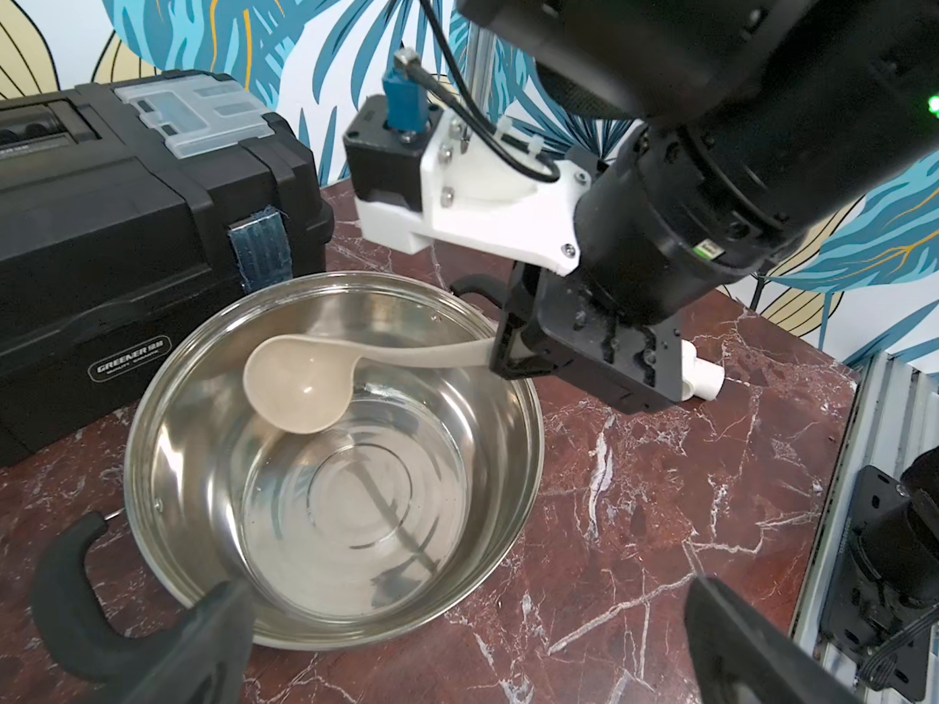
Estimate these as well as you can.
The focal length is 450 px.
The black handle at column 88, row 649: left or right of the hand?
left
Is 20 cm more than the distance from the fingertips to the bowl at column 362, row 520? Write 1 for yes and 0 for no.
0
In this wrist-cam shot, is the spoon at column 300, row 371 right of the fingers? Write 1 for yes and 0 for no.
0
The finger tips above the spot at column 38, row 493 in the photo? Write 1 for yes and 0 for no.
0
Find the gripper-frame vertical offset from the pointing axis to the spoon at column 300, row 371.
104 mm down
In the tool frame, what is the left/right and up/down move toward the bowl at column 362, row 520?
86 mm left, then 206 mm down
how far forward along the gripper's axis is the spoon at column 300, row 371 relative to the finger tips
around 264 mm
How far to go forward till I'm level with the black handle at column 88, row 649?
around 58 mm
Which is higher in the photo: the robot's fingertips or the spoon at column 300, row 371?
the spoon at column 300, row 371
